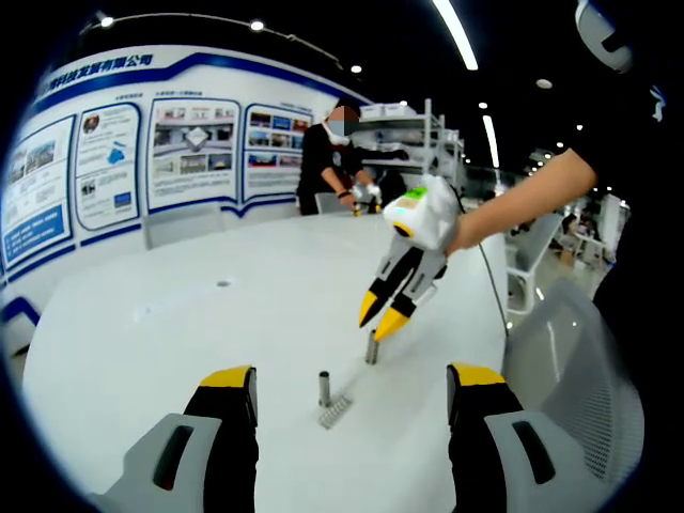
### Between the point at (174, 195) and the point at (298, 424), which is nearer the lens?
the point at (298, 424)

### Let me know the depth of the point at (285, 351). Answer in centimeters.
31.9 cm

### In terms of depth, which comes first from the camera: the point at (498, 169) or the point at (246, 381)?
the point at (246, 381)

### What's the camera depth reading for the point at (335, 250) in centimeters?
78.5 cm

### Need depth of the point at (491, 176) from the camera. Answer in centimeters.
457.0 cm

